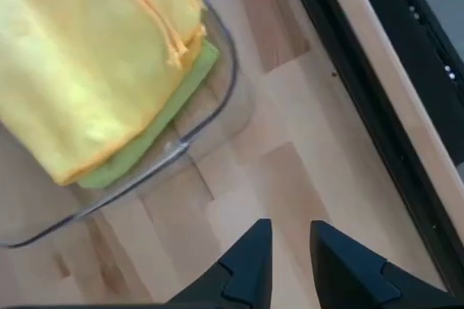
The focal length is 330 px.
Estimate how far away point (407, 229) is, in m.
0.242
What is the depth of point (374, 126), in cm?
23.7
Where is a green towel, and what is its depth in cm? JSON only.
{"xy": [124, 158], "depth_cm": 24.4}
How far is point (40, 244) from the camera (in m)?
0.287
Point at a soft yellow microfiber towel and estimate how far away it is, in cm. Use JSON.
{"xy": [72, 61], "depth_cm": 20.2}
